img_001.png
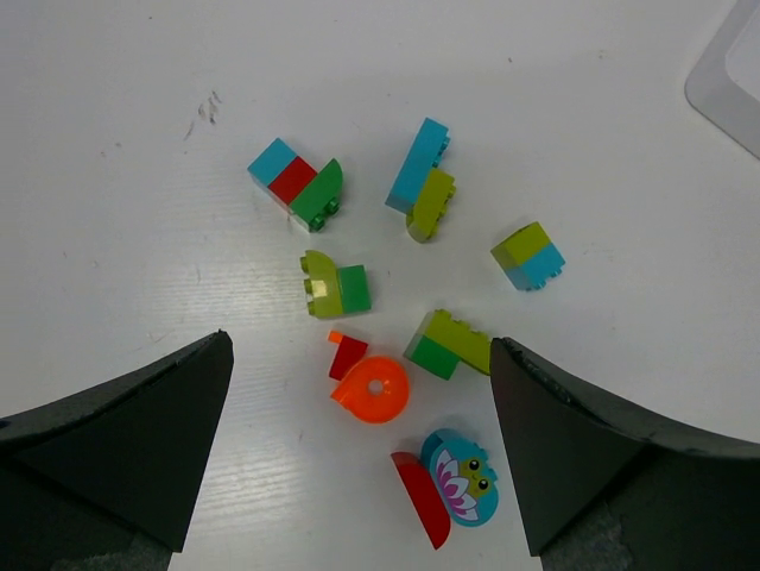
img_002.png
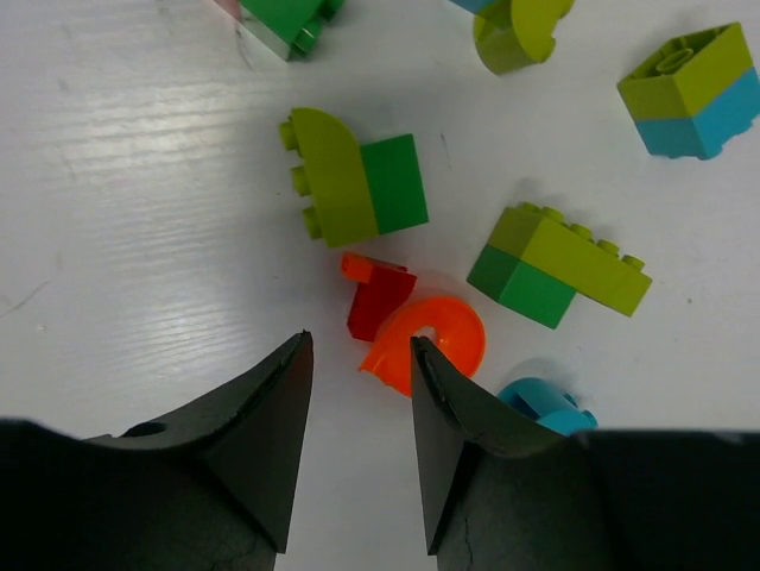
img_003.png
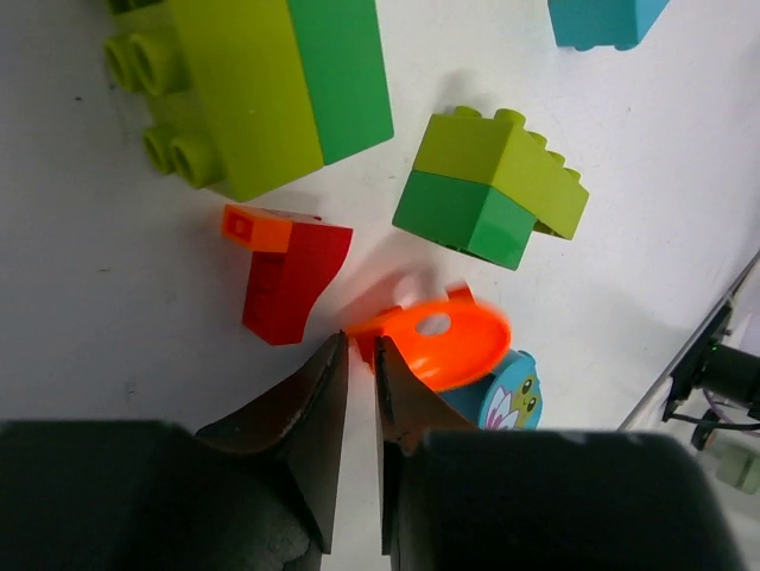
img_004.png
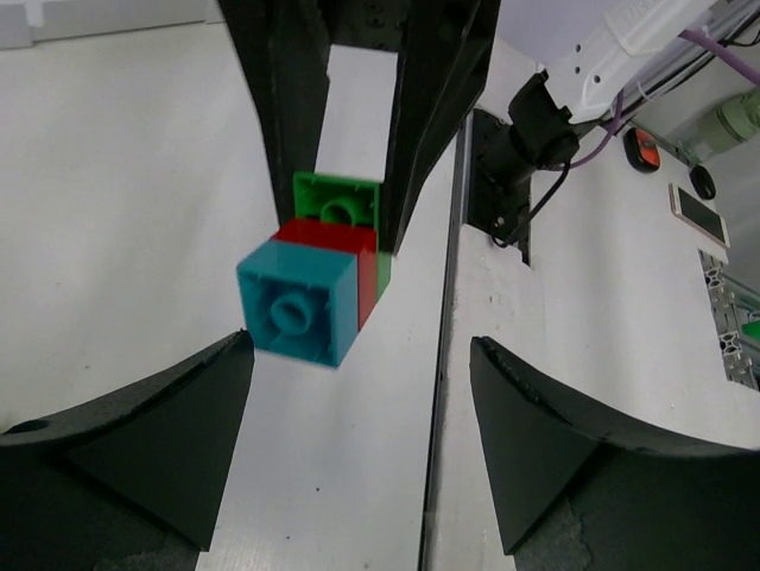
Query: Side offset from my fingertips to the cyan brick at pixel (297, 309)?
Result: Left by 18 mm
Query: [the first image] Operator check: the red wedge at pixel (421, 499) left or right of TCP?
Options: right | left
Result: right
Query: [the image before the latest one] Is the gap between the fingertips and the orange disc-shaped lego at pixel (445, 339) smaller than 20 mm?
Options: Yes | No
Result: No
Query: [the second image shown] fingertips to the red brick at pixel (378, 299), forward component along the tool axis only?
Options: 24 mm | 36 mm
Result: 36 mm
